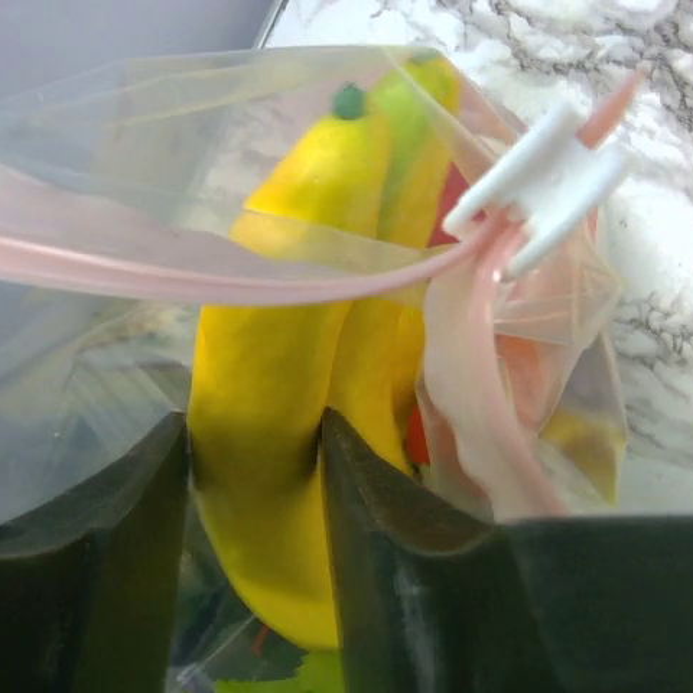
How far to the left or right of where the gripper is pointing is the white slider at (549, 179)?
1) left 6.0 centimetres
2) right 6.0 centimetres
2) right 6.0 centimetres
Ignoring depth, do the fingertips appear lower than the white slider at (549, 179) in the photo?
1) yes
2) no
1) yes
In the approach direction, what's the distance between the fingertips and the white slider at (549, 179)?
1.6 centimetres
